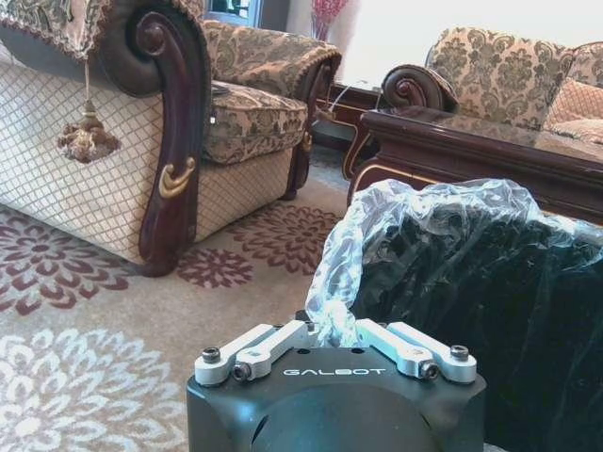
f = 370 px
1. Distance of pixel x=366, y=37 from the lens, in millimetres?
Close to 2657 mm.
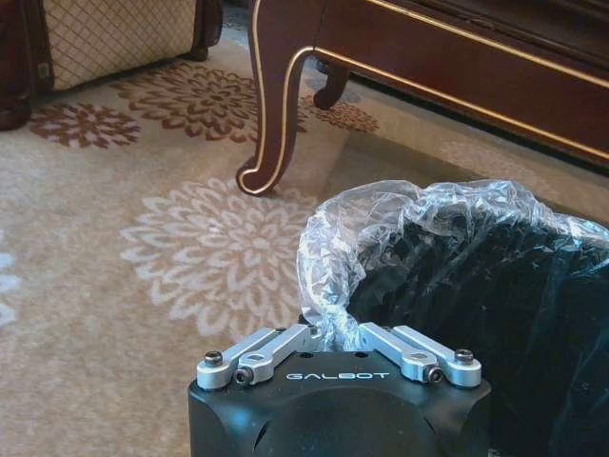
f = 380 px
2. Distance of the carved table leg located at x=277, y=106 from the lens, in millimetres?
Close to 691 mm.
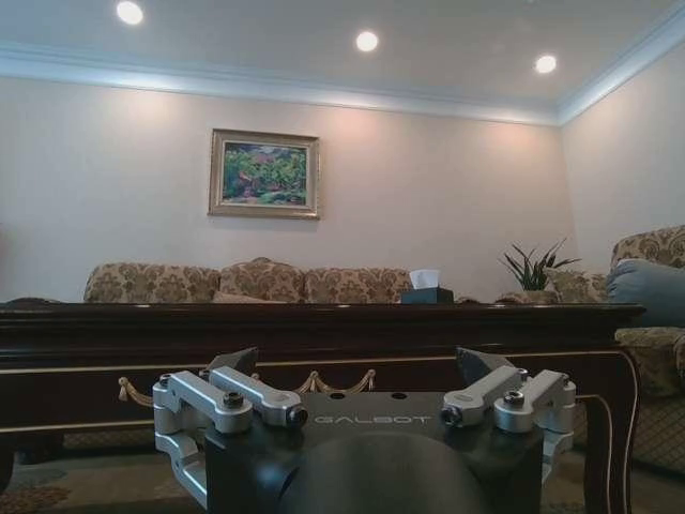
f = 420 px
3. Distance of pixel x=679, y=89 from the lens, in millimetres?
Close to 2718 mm.
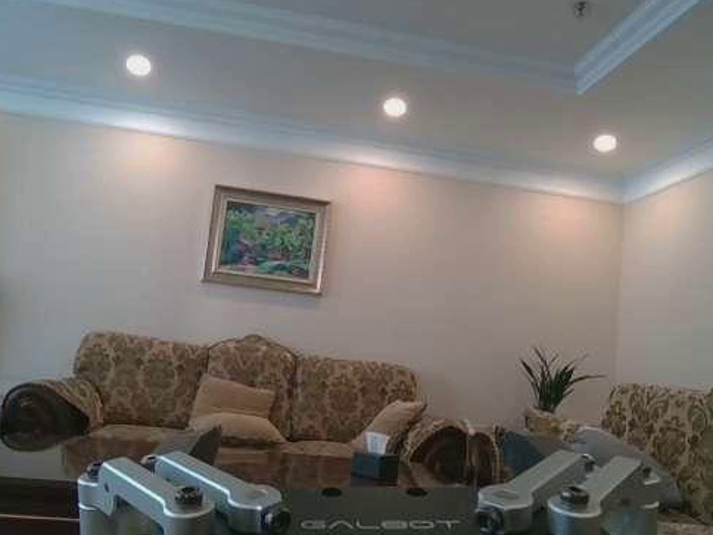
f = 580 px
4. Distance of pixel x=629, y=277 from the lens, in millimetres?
Close to 4237 mm.
